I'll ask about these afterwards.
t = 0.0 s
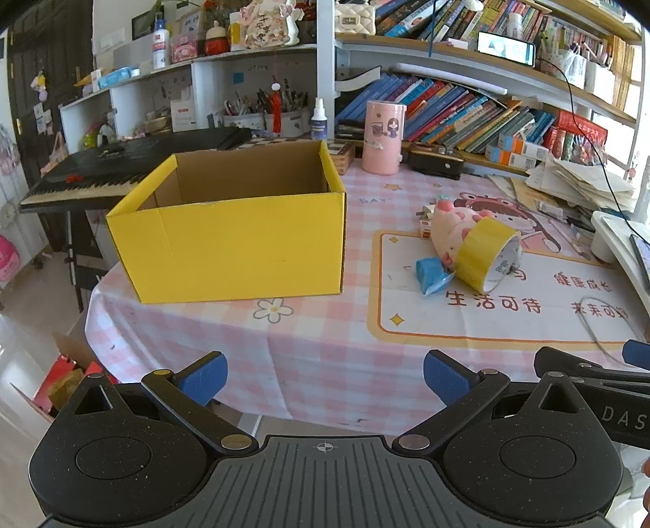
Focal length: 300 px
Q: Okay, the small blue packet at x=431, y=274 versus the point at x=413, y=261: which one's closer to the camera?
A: It's the small blue packet at x=431, y=274.
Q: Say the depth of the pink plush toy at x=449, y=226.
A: Roughly 335 millimeters.
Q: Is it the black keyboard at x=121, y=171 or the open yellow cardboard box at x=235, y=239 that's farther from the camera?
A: That would be the black keyboard.
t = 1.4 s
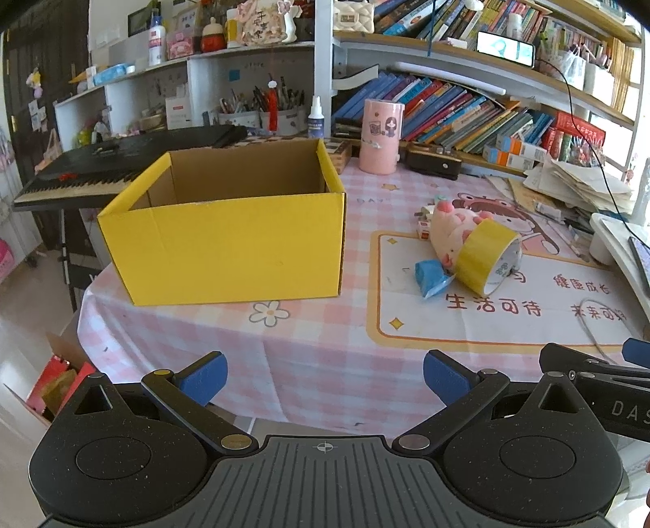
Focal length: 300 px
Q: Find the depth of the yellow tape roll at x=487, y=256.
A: Roughly 282 millimeters from the viewpoint.
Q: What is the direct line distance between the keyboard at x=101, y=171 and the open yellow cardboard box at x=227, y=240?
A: Approximately 717 millimeters.
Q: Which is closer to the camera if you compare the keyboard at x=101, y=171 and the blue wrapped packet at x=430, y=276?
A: the blue wrapped packet
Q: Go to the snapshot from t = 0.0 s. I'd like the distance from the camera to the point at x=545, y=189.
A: Somewhere near 583 millimeters.
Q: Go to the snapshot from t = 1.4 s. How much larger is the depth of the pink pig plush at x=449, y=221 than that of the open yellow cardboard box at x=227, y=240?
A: Roughly 76 millimeters.
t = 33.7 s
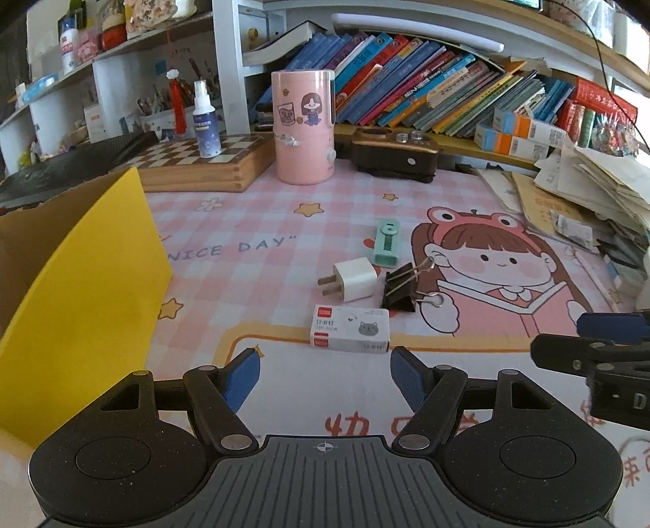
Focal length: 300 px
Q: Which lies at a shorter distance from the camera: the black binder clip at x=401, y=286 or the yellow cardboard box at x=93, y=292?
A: The yellow cardboard box is closest.
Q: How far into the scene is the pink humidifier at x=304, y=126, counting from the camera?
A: I'd estimate 351 millimeters.
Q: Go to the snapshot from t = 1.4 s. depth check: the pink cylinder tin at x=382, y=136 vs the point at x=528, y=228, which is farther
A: The pink cylinder tin at x=382, y=136 is the more distant one.
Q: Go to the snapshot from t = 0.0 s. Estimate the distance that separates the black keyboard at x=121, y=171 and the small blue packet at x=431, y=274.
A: That's roughly 819 millimeters.
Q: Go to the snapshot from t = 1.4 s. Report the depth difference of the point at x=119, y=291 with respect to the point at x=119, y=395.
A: The point at x=119, y=291 sits 242 millimeters further back.
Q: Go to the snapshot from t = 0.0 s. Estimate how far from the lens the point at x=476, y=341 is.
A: Estimated at 274 millimeters.
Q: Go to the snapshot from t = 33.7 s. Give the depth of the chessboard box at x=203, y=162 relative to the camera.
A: Its depth is about 380 millimeters.
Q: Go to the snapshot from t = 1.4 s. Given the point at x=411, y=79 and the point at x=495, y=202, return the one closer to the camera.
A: The point at x=495, y=202 is the nearer one.
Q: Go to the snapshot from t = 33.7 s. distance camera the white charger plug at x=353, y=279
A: Maybe 231 millimeters.
